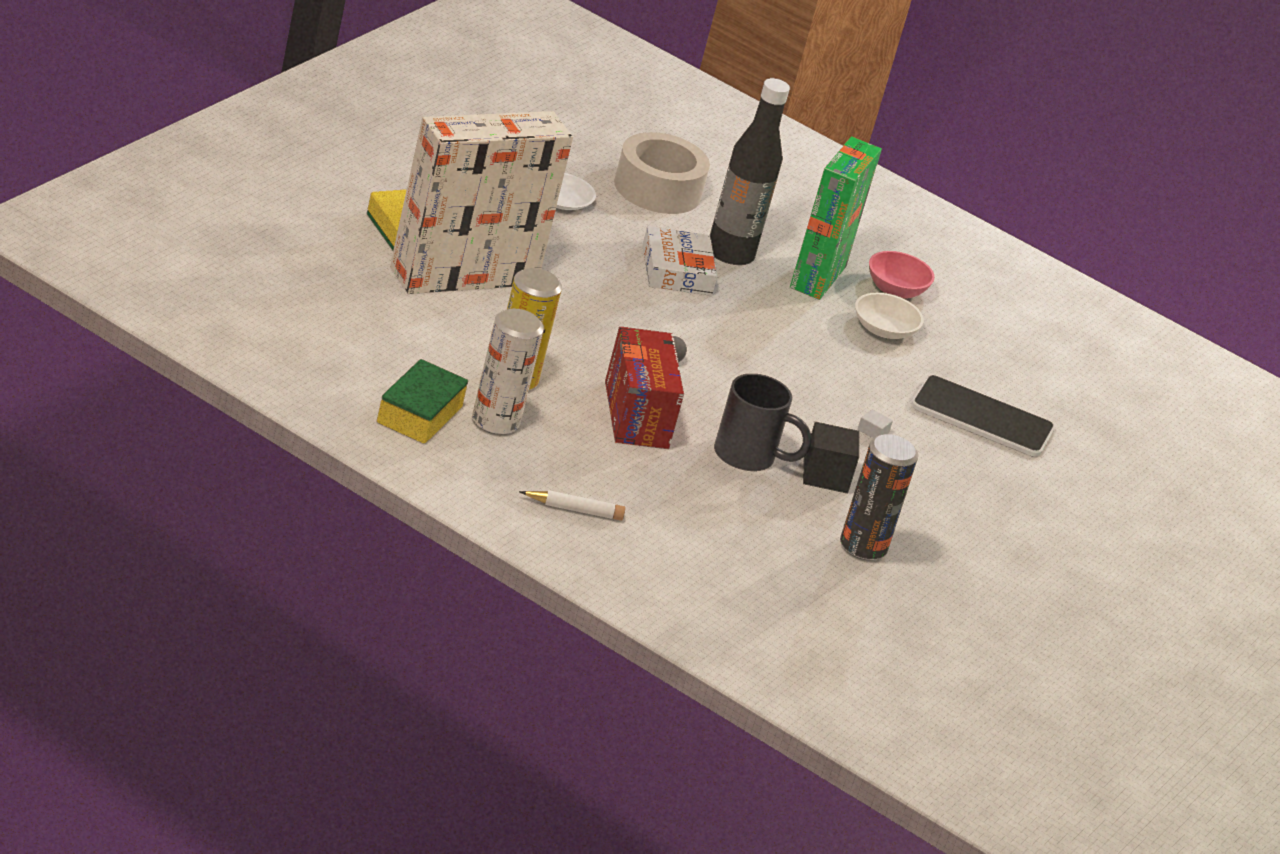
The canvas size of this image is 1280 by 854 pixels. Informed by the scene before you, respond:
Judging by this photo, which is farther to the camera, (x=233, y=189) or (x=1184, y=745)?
(x=233, y=189)

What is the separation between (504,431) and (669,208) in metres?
0.56

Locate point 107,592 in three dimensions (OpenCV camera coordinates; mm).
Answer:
(-681, 212, 4612)

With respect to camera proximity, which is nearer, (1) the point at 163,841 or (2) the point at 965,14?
(1) the point at 163,841

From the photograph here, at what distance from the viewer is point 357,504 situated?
4.88m

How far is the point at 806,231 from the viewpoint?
422.2cm

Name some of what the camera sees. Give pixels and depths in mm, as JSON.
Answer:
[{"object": "can", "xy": [879, 497], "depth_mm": 3795}, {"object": "phone", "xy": [983, 415], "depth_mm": 4116}]

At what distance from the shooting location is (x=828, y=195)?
4189 mm

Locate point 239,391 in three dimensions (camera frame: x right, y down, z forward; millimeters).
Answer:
(-427, -38, 3846)

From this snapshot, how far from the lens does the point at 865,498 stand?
12.479 ft

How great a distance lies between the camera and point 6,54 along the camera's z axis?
5.65 meters

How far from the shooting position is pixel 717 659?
364.7 cm

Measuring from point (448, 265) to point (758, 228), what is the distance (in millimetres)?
407

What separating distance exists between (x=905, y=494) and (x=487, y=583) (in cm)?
111.4

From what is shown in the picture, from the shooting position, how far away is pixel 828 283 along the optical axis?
4267mm

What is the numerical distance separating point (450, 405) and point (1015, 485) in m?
0.65

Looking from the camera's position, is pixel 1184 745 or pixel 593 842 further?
pixel 593 842

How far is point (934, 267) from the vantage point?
4.38m
